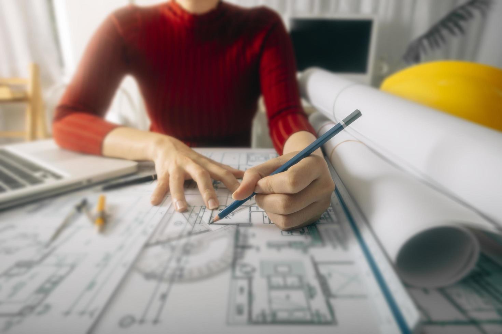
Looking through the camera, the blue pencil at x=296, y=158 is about 31.5 centimetres away.
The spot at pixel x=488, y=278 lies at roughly 24.4 centimetres from the camera.
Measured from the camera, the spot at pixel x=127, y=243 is 28.2 centimetres away.
